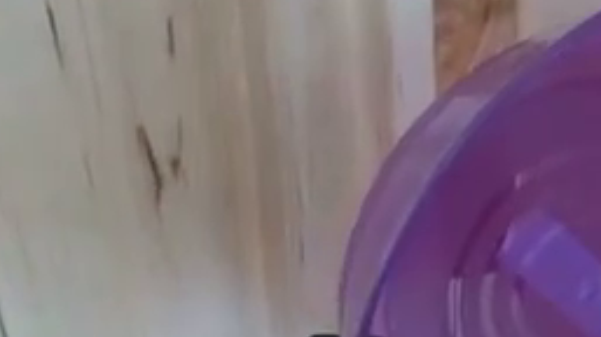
**How far away from the viewer does pixel 517,17 sit? Roughly is fine. Reply in plain English.**
The z-distance from the camera to pixel 517,17 is 6in.

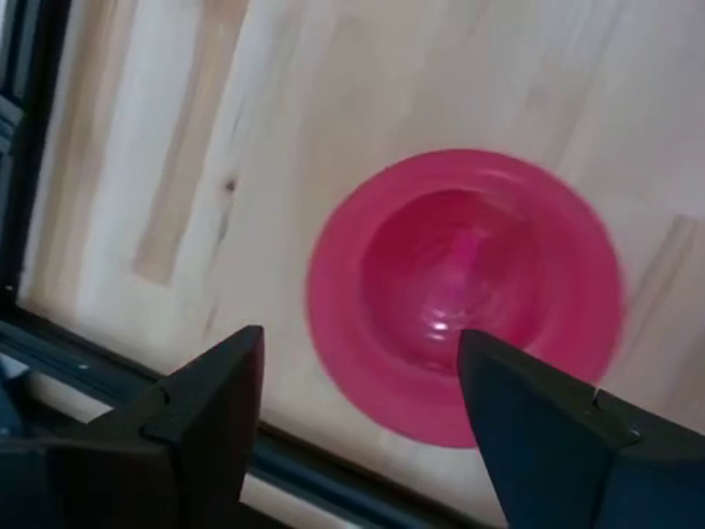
**How far away from the viewer does pixel 320,478 sit? Roughly is fine. Reply in plain English.**
The z-distance from the camera to pixel 320,478 is 10in.

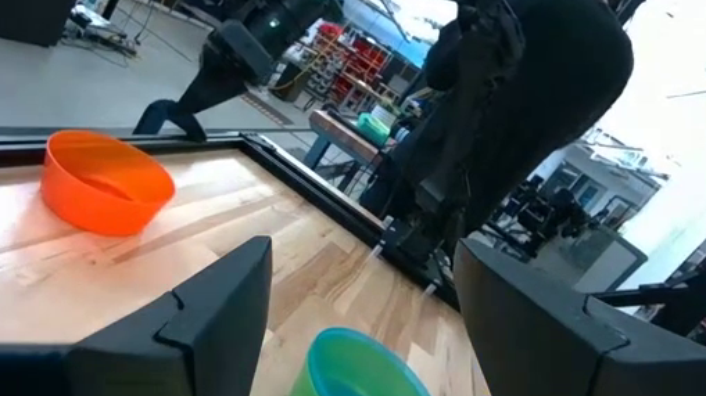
**How far away from the viewer does pixel 242,352 sit? Roughly is fine. Reply in plain English.**
The z-distance from the camera to pixel 242,352 is 3in.

